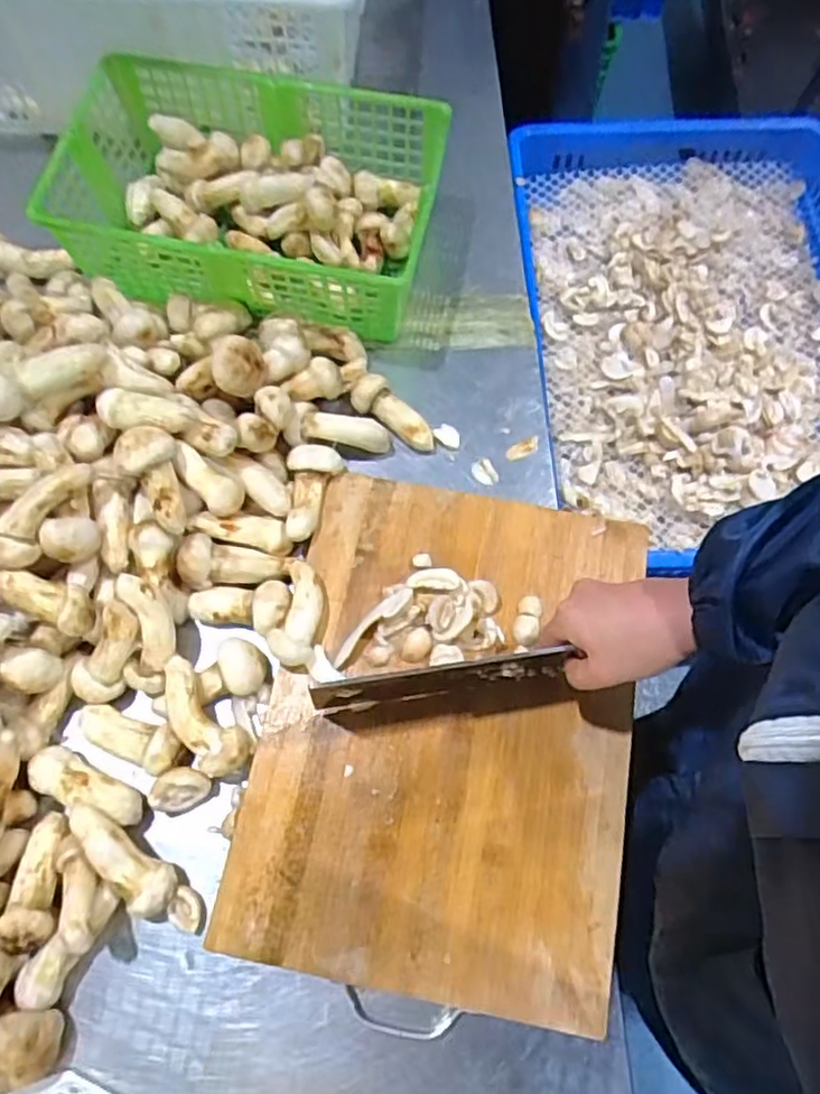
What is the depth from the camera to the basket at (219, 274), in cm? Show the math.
Opposite edges: (50, 156), (428, 226)
Actual size parallel to the image plane ≈ 37.2 cm
Apparent size = sqrt((428 - 50)^2 + (226 - 156)^2) = 384 px
Focal length ≈ 700 px
Distance from the camera = focal length * actual size / apparent size = 700 * 37.2 / 384 = 67.8 cm
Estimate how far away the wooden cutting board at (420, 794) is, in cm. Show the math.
Opposite edges: (509, 504), (402, 996)
Actual size parallel to the image plane ≈ 38.7 cm
Apparent size = sqrt((509 - 402)^2 + (996 - 504)^2) = 504 px
Distance from the camera = focal length * actual size / apparent size = 700 * 38.7 / 504 = 53.8 cm
